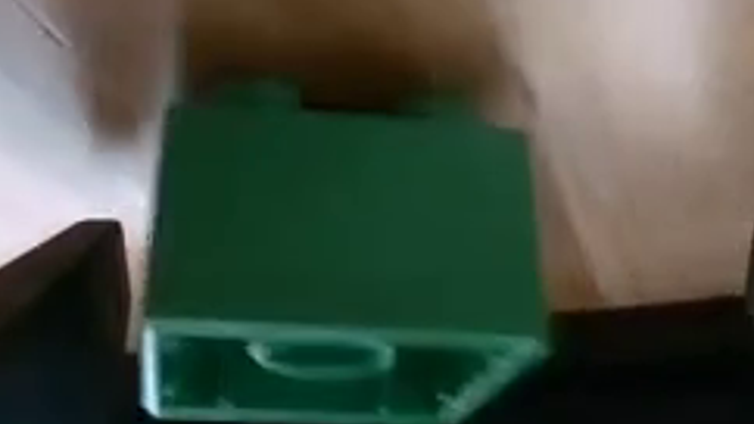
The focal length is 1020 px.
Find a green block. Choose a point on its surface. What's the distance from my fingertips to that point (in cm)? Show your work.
Where the fingertips would meet: pixel (452, 261), depth ≈ 10.9 cm
Green block: pixel (347, 288), depth ≈ 8.3 cm
Ahead = object depth − fingertip depth = 8.3 − 10.9 = -2.6 cm
Right of the fingertips ≈ -1.1 cm
Down from the fingertips ≈ -0.2 cm
Total distance = √(ahead² + right² + down²) = √((-2.6)² + (-1.1)² + (-0.2)²) = 2.8 cm
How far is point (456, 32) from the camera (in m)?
0.091
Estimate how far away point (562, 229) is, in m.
0.126
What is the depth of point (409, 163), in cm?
9.0
